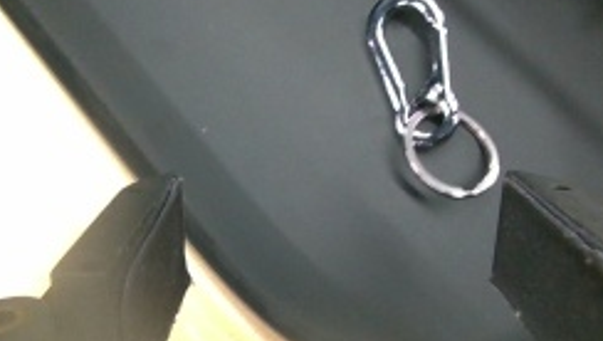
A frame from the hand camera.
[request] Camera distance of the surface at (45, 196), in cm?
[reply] 16.6 centimetres
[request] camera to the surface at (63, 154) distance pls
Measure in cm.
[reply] 16.8 centimetres
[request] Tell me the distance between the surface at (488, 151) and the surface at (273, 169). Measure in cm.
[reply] 6.6 centimetres
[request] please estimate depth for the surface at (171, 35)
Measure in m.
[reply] 0.174 metres
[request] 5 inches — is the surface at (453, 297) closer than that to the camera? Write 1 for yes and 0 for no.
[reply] 0
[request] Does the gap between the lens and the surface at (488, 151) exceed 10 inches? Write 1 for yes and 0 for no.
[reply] 0
